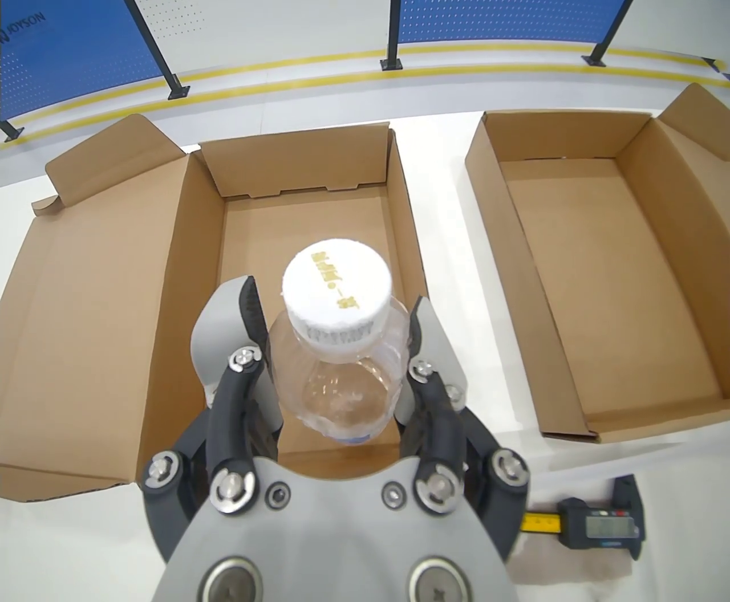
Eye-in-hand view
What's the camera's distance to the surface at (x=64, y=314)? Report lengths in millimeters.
I'd say 252 millimeters.

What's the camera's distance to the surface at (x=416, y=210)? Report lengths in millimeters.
I'd say 321 millimeters.

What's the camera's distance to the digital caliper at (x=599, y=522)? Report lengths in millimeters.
I'd say 188 millimeters.

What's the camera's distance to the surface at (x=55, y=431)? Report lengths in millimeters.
I'd say 204 millimeters.

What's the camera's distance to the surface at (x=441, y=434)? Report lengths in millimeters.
I'd say 73 millimeters.

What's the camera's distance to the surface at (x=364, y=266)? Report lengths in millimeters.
I'd say 91 millimeters.

